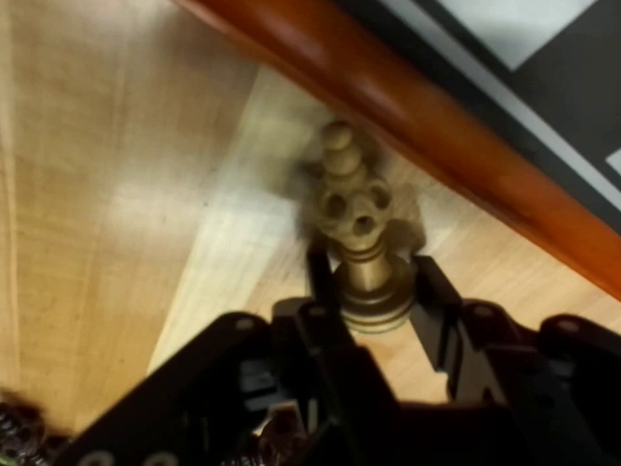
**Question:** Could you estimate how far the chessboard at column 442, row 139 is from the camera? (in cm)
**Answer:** 11.2 centimetres

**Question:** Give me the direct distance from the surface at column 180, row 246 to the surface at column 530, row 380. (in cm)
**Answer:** 10.7 centimetres

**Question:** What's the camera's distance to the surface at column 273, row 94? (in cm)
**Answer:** 11.9 centimetres

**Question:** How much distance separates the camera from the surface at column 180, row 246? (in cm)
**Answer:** 15.7 centimetres

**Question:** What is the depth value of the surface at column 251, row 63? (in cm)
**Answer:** 11.2 centimetres

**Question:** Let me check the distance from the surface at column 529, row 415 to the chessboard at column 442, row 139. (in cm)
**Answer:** 6.0 centimetres

